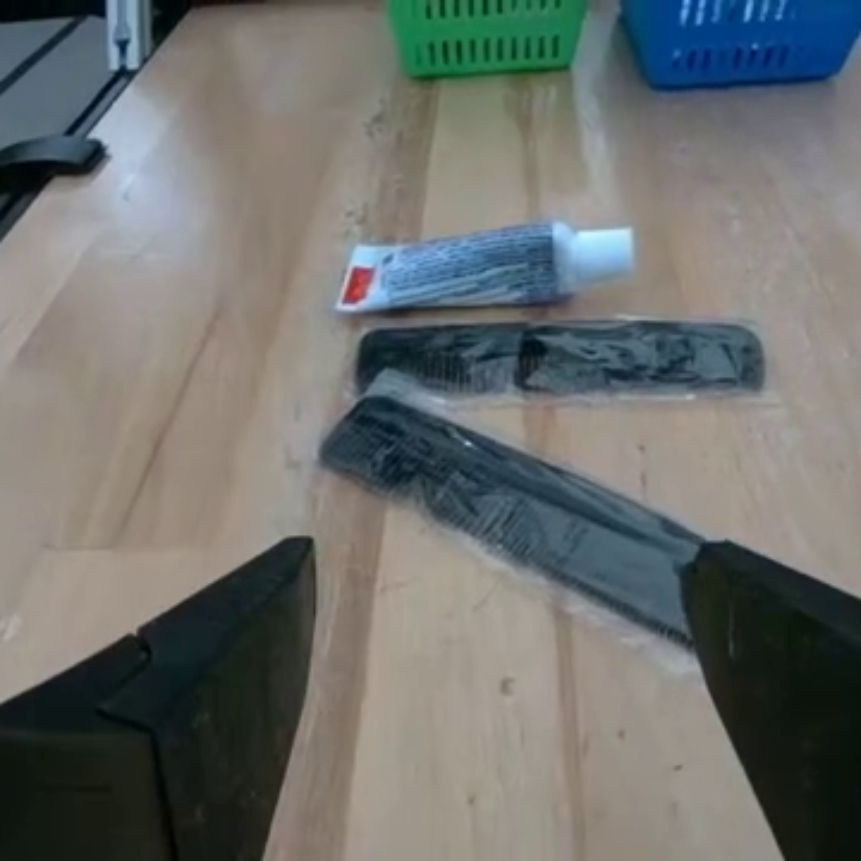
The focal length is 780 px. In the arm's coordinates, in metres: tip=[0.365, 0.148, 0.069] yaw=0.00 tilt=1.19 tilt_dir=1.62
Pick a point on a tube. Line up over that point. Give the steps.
Tube: at (481, 264)
Where the gripper would land: (513, 785)
Gap right in the picture ~ 0.005 m, after correcting for the viewing angle (in raw pixels, the point is left of the landing spot)
Gap up in the picture ~ 0.156 m
Picture right, in the arm's axes = (cos(yaw), sin(yaw)) = (cos(0.00), sin(0.00)) = (1.000, 0.000)
Picture up, in the arm's axes = (-sin(yaw), cos(yaw)) = (0.000, 1.000)
Move = gap right * picture right + gap up * picture up = 0.005 * (1.000, 0.000) + 0.156 * (0.000, 1.000) = (0.005, 0.156) m
Goal = tip + move = (0.365, 0.148) + (0.005, 0.156) = (0.370, 0.304) m
Distance to move = sqrt(0.005**2 + 0.156**2) = 0.156 m
Lined up to begin with (within 0.02 m)? 0.156 >= 0.02, so no
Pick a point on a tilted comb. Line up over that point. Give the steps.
Tilted comb: at (505, 505)
Where the gripper would land: (513, 785)
Gap right in the picture ~ 0.004 m
Gap up in the picture ~ 0.071 m
Picture right, in the arm's axes = (cos(yaw), sin(yaw)) = (cos(0.00), sin(0.00)) = (1.000, 0.000)
Picture up, in the arm's axes = (-sin(yaw), cos(yaw)) = (0.000, 1.000)
Move = gap right * picture right + gap up * picture up = 0.004 * (1.000, 0.000) + 0.071 * (0.000, 1.000) = (0.004, 0.071) m
Goal = tip + move = (0.365, 0.148) + (0.004, 0.071) = (0.369, 0.219) m
Distance to move = sqrt(0.004**2 + 0.071**2) = 0.071 m
Lined up to begin with (within 0.02 m)? 0.071 >= 0.02, so no
